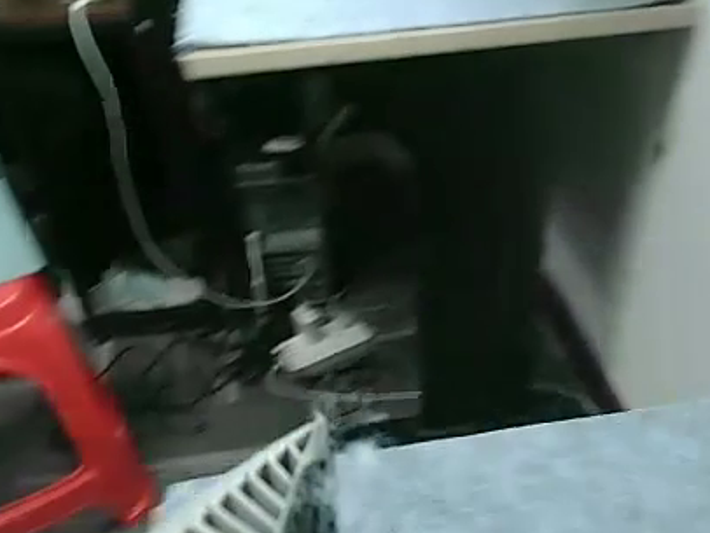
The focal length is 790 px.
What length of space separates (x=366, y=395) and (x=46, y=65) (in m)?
0.684

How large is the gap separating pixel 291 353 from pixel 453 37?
0.691 metres

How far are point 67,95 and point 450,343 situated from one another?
656mm

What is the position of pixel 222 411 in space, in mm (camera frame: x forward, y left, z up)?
(1302, 214, -236)

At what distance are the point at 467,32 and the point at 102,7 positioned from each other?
0.535 m

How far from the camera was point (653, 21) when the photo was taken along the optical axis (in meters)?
0.842

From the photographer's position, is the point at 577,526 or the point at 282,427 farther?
the point at 282,427

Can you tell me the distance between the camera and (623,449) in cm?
38.0

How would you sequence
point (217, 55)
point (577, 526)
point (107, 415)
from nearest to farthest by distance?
point (577, 526) → point (217, 55) → point (107, 415)

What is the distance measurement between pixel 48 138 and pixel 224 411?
19.33 inches

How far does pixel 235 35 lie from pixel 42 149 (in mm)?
512

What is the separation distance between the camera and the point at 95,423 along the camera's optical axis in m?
1.035

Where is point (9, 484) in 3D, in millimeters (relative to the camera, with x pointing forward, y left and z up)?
(1191, 502, -319)

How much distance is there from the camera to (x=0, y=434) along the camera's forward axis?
1.259 metres

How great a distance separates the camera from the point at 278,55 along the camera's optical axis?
743 millimetres

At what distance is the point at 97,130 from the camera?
3.978 feet

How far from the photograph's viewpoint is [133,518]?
1.122m

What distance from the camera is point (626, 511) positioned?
358 millimetres

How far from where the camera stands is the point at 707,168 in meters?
0.851

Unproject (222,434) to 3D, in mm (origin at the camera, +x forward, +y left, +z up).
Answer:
(1274, 209, -267)

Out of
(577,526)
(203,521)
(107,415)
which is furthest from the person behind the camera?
(107,415)

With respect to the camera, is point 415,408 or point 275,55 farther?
point 415,408

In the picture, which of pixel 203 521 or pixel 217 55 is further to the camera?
pixel 217 55
